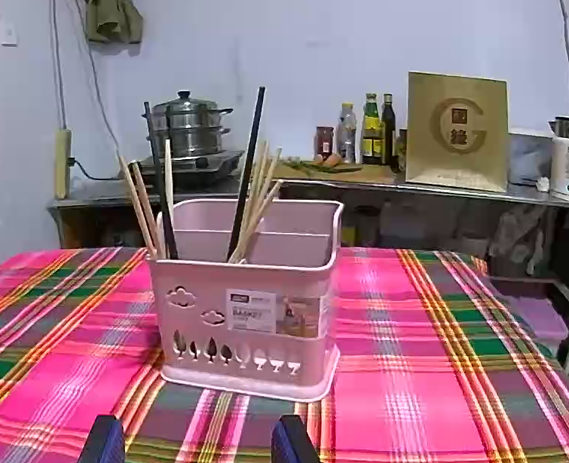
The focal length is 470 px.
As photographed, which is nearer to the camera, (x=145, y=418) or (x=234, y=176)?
(x=145, y=418)

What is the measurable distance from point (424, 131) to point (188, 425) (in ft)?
3.645

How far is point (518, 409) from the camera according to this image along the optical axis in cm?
32.5

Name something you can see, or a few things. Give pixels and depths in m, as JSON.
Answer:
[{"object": "steel pot", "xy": [194, 127], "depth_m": 1.464}, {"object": "counter", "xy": [376, 176], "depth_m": 1.299}]

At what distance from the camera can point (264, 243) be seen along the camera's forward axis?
373 millimetres

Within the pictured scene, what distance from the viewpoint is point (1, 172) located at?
1.184 m

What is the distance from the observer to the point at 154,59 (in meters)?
1.726

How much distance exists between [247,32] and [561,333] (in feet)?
4.888

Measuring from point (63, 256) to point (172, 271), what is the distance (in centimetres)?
47.2

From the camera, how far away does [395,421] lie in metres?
0.320

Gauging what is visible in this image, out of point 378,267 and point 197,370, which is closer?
point 197,370

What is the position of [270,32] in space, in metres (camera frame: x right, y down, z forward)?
(-0.022, -0.751, 1.637)

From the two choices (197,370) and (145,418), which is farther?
(197,370)

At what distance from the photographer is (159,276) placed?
1.157 ft

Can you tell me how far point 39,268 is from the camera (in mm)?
669

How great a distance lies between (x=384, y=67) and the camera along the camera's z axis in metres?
1.607

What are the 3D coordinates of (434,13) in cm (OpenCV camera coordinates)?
(57.8, -81.3, 152.3)

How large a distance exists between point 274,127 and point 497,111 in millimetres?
843
